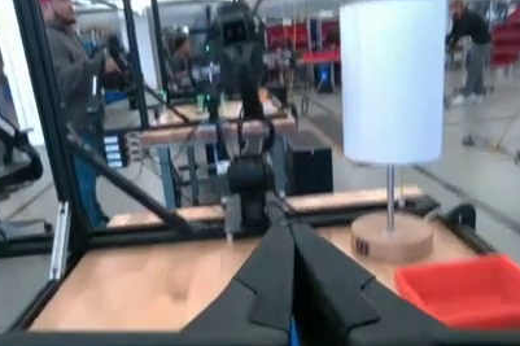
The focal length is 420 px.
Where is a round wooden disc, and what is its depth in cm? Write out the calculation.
Position in the image: (400, 245)
Endpoints: (352, 237), (432, 237)
Size in the image = 432 - 352 = 80 px
True size ≈ 13.5 cm
Distance = focal length × true size / size in the image = 420 × 13.5 / 80 = 70.9 cm
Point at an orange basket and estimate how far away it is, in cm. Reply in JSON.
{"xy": [480, 294], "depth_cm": 56.4}
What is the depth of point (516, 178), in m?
2.98
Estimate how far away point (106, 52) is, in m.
2.12
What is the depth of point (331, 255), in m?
0.09
